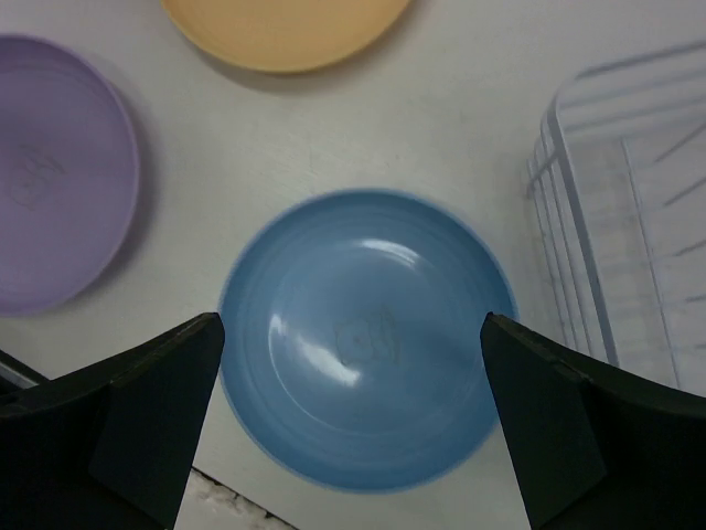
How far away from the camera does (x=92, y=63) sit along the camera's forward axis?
323 millimetres

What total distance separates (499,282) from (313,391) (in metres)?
0.146

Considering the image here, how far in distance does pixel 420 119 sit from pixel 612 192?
13.9cm

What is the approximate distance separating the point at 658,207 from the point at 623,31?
0.122 meters

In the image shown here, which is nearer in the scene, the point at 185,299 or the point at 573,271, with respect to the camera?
the point at 573,271

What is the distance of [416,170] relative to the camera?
0.303 metres

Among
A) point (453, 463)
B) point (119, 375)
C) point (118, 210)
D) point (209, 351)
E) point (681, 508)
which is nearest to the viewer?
point (681, 508)

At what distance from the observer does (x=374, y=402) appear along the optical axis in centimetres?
30.0

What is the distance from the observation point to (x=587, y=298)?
29.0 cm

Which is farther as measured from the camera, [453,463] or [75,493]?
[453,463]

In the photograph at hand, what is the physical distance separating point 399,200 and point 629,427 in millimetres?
231

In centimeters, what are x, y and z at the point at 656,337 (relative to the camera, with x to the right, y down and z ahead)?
(20.5, 4.9, 28.7)

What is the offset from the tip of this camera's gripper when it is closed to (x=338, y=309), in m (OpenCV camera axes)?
(-0.008, 0.012, 0.155)

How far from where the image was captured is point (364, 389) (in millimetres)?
302

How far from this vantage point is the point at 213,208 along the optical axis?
314 millimetres

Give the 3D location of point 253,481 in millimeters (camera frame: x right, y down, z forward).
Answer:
(-68, 156, 308)

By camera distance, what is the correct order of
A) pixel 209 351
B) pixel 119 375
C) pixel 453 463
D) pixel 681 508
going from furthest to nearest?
pixel 453 463 > pixel 209 351 > pixel 119 375 > pixel 681 508

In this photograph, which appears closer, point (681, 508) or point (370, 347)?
point (681, 508)

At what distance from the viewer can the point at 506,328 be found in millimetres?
126

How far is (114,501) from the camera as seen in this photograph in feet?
0.276

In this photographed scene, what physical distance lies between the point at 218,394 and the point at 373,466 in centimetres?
12.0

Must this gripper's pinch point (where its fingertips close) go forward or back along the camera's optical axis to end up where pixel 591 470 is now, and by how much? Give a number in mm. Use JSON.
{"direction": "back", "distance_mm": 68}

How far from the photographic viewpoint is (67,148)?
31.9 cm

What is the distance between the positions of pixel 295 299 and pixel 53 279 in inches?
7.08

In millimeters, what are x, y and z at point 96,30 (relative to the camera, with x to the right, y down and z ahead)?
(-190, -175, 323)

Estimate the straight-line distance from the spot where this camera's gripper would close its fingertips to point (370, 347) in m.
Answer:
0.158

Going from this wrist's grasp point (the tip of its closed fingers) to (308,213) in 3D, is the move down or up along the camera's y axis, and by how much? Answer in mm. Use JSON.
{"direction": "up", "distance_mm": 54}
